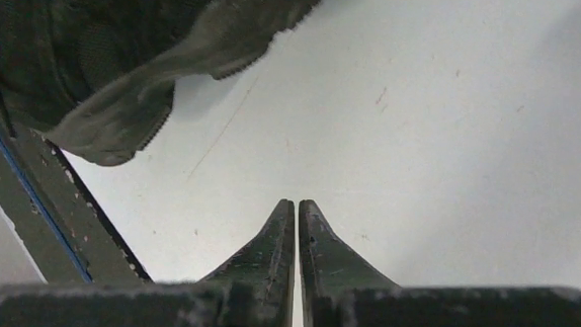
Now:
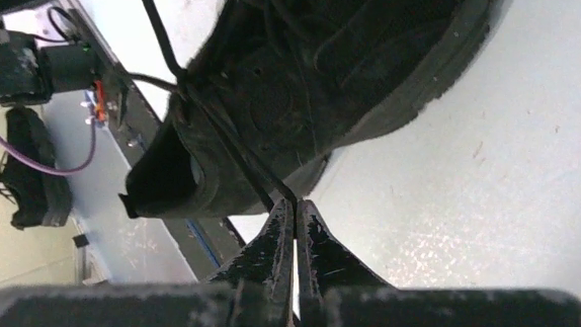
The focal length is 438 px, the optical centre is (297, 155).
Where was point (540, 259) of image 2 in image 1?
[431, 205]
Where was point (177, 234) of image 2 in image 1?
[15, 211]
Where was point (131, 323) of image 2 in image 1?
on the gripper
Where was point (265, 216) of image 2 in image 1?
[135, 182]
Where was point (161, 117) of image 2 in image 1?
hidden
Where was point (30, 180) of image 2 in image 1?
out of view
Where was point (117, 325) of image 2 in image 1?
on the gripper
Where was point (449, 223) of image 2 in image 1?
[346, 175]
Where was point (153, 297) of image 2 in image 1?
on the gripper
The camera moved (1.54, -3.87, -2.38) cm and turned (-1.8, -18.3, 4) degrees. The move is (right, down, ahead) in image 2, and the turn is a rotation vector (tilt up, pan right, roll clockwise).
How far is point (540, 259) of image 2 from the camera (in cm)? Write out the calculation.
Match in image 1: (431, 205)
Lens distortion: small
Without the rotation = (431, 205) rotated by (1.8, 18.3, -4) degrees = (610, 182)
Parallax in y = 182 − 259 = -77 px
Pixels from centre = 182 − 155 = 27 px
Depth = (focal length × move down − pixels from centre × move ahead) ÷ parallax = (438 × (-3.87) − 27 × (-2.38)) ÷ (-77) = (-1695.06 − (-64.26)) ÷ (-77) = -1630.8 ÷ (-77) = 21.2 cm
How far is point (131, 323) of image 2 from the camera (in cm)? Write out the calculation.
Match in image 1: it moves with the camera, so can't triangulate
Depth ≈ 3.3 cm
